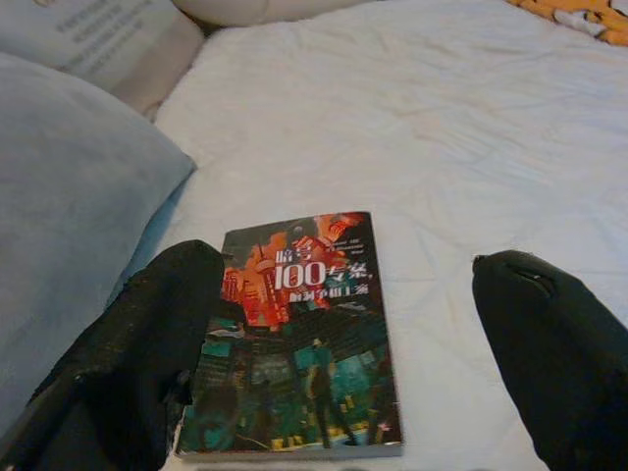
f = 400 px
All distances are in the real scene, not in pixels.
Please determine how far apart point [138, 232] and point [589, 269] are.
It comes to 389 millimeters.
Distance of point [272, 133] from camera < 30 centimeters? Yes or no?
no
